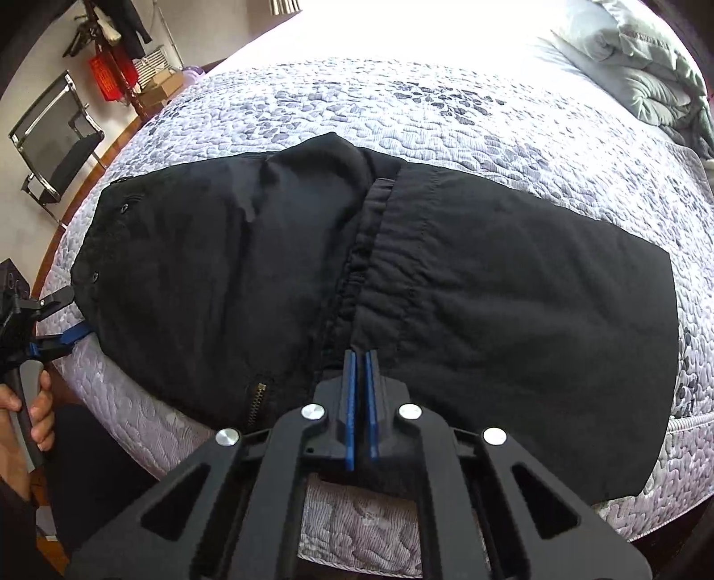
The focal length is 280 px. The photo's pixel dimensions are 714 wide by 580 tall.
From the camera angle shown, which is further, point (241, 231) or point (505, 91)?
point (505, 91)

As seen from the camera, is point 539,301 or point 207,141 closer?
point 539,301

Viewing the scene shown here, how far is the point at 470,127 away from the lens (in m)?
0.284

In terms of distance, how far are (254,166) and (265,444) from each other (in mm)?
239

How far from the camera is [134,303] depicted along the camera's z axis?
19.4 centimetres

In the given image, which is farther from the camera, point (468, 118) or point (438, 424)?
point (468, 118)

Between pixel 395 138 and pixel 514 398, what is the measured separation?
0.284m

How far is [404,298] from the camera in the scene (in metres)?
0.159

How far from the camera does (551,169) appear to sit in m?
0.242

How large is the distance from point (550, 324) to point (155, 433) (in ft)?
1.037

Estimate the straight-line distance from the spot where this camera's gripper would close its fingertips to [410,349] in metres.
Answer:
0.035

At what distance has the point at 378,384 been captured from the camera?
0.093m

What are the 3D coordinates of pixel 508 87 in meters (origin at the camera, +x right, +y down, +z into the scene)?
(0.284, -0.389, 0.350)

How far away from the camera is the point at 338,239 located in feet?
0.632

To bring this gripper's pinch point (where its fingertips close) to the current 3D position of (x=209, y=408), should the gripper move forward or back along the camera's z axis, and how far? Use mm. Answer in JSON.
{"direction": "forward", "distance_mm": 35}

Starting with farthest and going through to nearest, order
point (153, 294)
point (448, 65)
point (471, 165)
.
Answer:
point (448, 65) → point (471, 165) → point (153, 294)

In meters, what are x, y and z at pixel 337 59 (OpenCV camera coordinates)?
(-0.045, -0.508, 0.436)

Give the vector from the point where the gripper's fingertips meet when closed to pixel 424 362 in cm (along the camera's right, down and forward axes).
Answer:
(3.6, 0.3, 1.7)

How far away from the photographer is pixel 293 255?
18.9 centimetres

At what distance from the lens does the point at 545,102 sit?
32.6 centimetres

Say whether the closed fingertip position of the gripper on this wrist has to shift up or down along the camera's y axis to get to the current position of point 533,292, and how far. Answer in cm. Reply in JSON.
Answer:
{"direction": "up", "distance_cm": 3.6}

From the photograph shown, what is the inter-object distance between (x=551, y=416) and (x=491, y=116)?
38.2cm

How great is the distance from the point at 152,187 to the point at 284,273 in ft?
0.712

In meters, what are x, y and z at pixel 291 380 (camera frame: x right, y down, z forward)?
(-0.042, 0.056, 0.165)

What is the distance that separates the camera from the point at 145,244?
0.207 m

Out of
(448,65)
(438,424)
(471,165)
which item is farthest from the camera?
(448,65)
